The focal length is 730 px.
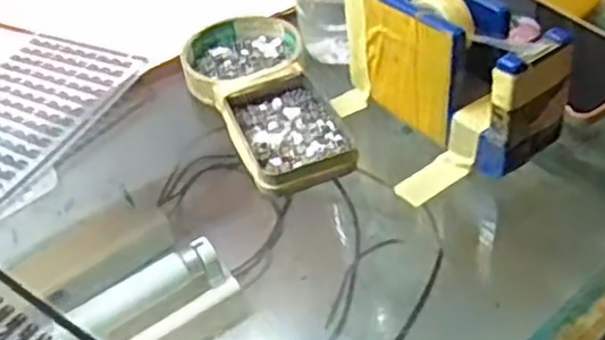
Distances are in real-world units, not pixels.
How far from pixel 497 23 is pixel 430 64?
4.2cm

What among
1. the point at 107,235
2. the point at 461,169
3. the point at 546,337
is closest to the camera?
the point at 546,337

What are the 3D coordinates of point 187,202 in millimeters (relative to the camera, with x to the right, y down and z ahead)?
(-104, 29, 667)

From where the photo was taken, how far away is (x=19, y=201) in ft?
1.42

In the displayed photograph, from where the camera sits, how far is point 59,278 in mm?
589

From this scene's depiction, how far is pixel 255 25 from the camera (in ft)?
1.75

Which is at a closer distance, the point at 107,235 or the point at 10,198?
the point at 10,198

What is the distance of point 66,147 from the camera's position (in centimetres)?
46.7

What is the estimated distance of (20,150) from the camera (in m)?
0.46

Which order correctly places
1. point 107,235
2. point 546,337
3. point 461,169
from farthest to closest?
point 107,235 > point 461,169 > point 546,337

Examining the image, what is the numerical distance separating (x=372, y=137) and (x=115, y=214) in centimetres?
22.6

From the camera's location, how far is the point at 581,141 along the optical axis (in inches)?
25.62

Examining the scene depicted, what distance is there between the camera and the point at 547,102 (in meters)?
0.39

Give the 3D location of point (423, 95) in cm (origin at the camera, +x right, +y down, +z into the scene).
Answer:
(7.0, -4.3, 42.3)

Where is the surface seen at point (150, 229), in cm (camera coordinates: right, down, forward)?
(-12.7, 5.0, 61.5)

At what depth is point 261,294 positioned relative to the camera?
57.7 centimetres

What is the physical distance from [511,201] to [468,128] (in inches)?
9.30

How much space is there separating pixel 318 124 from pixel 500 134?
0.378ft

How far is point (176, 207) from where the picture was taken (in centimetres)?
66.6

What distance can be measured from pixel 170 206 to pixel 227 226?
54mm

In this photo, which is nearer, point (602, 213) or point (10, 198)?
point (10, 198)

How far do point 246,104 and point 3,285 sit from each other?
18.2 centimetres
